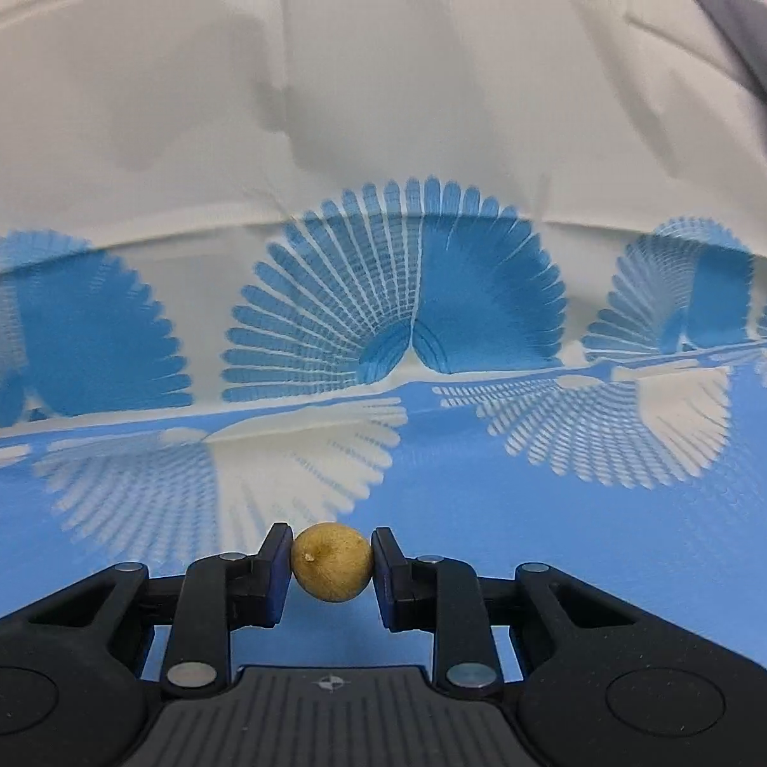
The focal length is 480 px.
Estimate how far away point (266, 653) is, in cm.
19.8
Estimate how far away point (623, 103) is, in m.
0.278
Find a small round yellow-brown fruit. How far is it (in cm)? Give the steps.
Pixel: (331, 562)
Edges: (332, 522), (332, 602)
Apparent size = 602 - 522 = 80 px
Actual size ≈ 2.3 cm
Depth = focal length × actual size / apparent size = 480 × 2.3 / 80 = 13.8 cm
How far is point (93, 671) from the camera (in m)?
0.054
